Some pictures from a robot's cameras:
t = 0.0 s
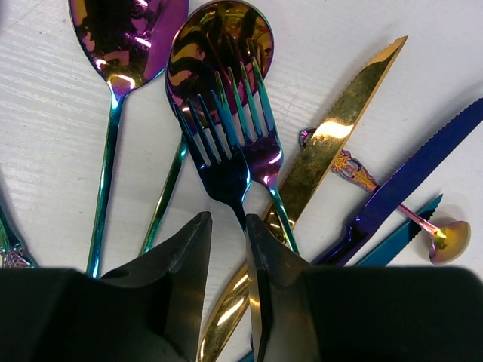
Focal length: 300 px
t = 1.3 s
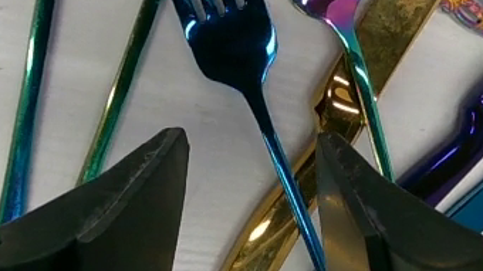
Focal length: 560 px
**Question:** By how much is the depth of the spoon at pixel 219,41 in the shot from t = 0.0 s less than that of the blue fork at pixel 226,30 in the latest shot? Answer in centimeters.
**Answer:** 3.2

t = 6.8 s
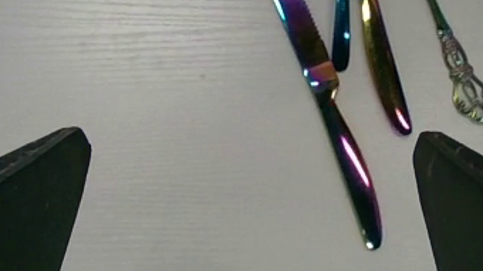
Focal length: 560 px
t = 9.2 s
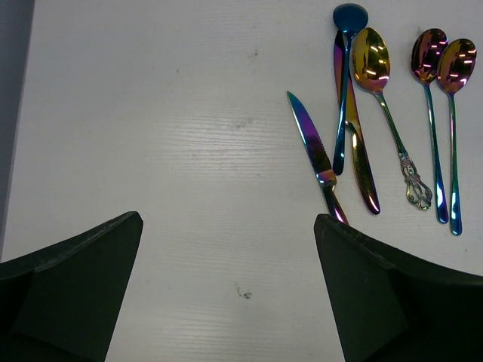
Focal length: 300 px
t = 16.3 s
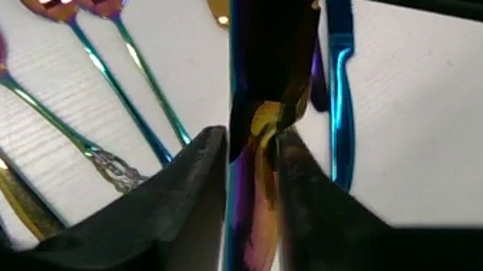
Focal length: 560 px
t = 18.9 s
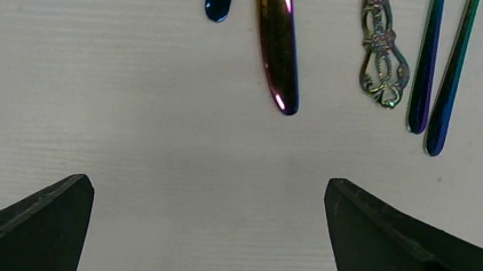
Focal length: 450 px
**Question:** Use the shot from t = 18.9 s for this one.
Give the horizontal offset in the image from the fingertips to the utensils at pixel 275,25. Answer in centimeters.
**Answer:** right 2.9

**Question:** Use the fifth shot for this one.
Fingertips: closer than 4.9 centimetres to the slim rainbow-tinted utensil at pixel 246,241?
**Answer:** Yep

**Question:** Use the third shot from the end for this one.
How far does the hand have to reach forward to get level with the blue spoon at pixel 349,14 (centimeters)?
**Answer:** 28.2

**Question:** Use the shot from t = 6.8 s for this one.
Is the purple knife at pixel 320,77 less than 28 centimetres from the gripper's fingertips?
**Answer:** Yep

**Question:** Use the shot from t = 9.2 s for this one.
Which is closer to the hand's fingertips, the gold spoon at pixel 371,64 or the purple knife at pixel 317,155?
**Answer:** purple knife

